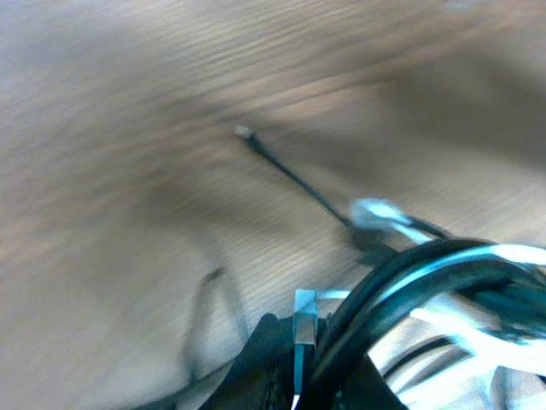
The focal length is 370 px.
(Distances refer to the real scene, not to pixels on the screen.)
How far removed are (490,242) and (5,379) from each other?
37.1cm

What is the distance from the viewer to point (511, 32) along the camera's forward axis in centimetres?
35.9

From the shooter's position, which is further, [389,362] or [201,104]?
[201,104]

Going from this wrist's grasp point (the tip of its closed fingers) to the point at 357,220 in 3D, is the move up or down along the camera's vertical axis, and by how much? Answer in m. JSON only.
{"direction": "up", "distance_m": 0.021}

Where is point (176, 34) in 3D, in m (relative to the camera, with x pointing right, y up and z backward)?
(-0.082, 0.146, -0.324)

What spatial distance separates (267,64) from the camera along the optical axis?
0.325m

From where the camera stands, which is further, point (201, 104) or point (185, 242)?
point (201, 104)

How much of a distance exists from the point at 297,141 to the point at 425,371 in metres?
0.209

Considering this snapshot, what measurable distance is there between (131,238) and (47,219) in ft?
0.197

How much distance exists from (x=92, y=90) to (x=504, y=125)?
0.363 m

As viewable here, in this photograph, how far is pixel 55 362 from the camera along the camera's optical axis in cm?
25.6

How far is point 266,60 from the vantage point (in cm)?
32.5

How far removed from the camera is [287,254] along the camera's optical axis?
0.286 metres

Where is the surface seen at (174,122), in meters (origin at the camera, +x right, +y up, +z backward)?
(-0.078, 0.066, -0.304)

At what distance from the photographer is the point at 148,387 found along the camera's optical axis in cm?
25.6

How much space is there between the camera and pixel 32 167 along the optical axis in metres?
0.286

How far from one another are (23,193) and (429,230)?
12.32 inches

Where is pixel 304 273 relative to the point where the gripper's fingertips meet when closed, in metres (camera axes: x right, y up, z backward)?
(0.017, -0.019, -0.188)

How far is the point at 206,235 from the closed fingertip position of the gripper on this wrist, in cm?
19.8

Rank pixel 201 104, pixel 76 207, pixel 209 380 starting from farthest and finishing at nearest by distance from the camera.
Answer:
1. pixel 201 104
2. pixel 76 207
3. pixel 209 380

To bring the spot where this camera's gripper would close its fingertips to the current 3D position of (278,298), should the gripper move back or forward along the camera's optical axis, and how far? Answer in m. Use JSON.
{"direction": "forward", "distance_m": 0.182}

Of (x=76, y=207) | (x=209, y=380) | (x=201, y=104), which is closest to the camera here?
(x=209, y=380)

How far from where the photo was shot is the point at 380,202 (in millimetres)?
302

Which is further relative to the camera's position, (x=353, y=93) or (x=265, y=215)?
(x=353, y=93)

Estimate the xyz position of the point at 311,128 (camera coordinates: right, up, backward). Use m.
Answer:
(0.033, 0.065, -0.313)

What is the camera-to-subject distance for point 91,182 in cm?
28.7

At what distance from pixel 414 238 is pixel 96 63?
29.7 centimetres
